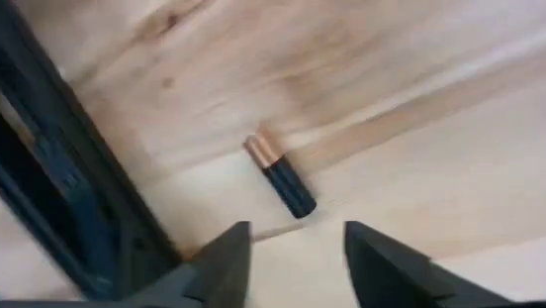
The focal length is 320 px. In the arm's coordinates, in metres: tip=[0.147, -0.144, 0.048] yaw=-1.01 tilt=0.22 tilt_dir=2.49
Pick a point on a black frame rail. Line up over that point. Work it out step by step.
Black frame rail: at (44, 188)
Where the gripper would land: (317, 172)
Offset right in the picture ≈ -0.150 m
Offset up in the picture ≈ -0.015 m
Picture right, in the arm's axes = (cos(yaw), sin(yaw)) = (cos(-1.01), sin(-1.01)) = (0.532, -0.847)
Picture up, in the arm's axes = (-sin(yaw), cos(yaw)) = (0.847, 0.532)
Move = offset right * picture right + offset up * picture up = -0.150 * (0.532, -0.847) + (-0.015) * (0.847, 0.532) = (-0.093, 0.119) m
Goal = tip + move = (0.147, -0.144) + (-0.093, 0.119) = (0.054, -0.025) m
Distance to move = sqrt((-0.093)^2 + 0.119^2) = 0.151 m
Lined up before moving (within 0.02 m)? 0.151 >= 0.02, so no
